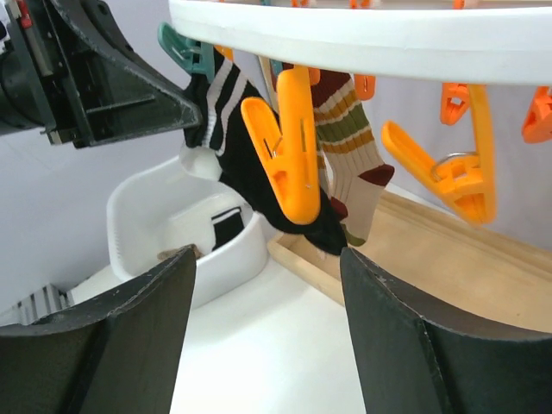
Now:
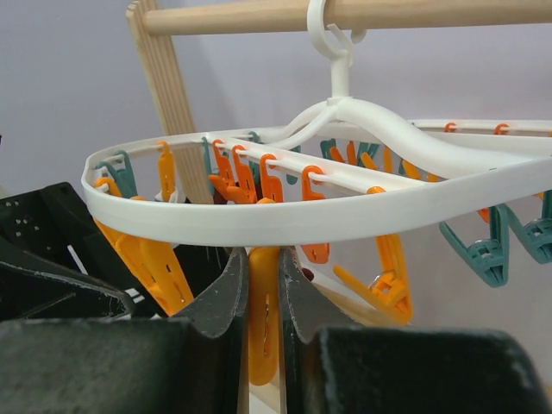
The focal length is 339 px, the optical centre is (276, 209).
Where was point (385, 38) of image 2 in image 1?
out of view
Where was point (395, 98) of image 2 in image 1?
out of view
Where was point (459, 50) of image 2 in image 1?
out of view
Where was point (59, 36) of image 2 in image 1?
out of view
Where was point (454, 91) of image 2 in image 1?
out of view
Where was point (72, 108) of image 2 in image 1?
[145, 17]
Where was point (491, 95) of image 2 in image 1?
out of view
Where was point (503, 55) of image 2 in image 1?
out of view
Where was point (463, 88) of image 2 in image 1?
out of view
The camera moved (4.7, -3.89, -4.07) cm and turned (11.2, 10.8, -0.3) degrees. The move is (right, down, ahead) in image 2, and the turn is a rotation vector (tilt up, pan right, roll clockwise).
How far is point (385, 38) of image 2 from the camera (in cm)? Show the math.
In image 1: out of view, so can't triangulate
Estimated depth ~ 43.7 cm
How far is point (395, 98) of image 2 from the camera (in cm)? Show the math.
In image 1: out of view, so can't triangulate
Estimated depth ~ 46.8 cm
